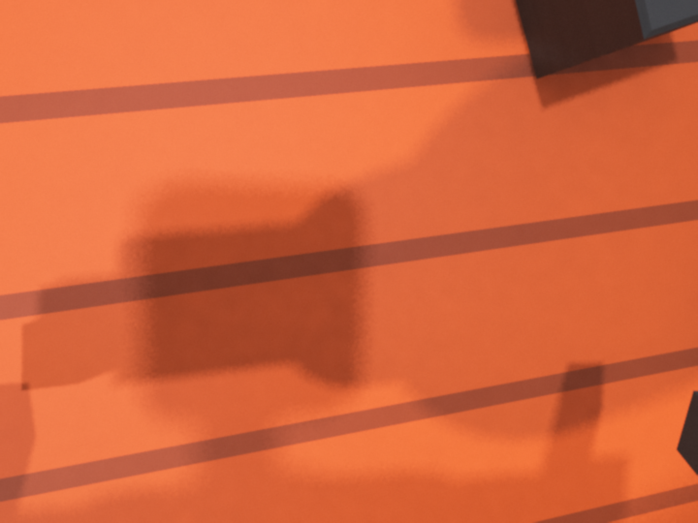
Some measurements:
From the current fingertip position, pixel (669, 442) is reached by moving 7 cm right, 3 cm down and 3 cm forward.
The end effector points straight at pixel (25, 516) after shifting 5 cm left and 3 cm down.
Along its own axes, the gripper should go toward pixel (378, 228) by 1 cm right and 2 cm up.
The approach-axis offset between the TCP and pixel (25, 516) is 1 cm.
